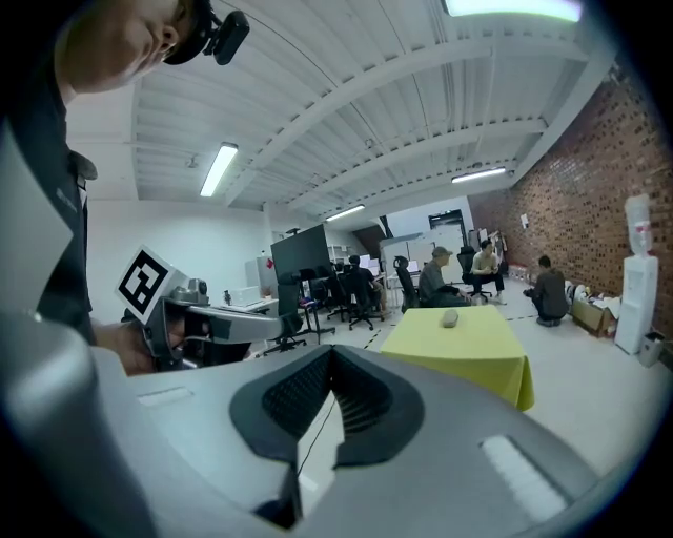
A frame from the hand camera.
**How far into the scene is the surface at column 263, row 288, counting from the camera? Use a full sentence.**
The surface at column 263, row 288 has a depth from the camera of 2.33 m.

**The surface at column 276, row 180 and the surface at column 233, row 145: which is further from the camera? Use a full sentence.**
Out of the surface at column 276, row 180 and the surface at column 233, row 145, the one further from the camera is the surface at column 276, row 180.

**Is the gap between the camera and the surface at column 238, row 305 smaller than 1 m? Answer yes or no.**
No

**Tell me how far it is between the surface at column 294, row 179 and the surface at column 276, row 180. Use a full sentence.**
The Euclidean distance from the surface at column 294, row 179 to the surface at column 276, row 180 measures 0.37 m.

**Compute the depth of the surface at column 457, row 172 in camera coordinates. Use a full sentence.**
Measured from the camera, the surface at column 457, row 172 is 2.88 m away.

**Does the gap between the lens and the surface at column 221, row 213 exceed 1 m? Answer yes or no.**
Yes

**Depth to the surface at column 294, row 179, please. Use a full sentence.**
The surface at column 294, row 179 is at a depth of 2.83 m.

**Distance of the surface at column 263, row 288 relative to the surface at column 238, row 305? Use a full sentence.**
The distance of the surface at column 238, row 305 from the surface at column 263, row 288 is about 0.47 m.

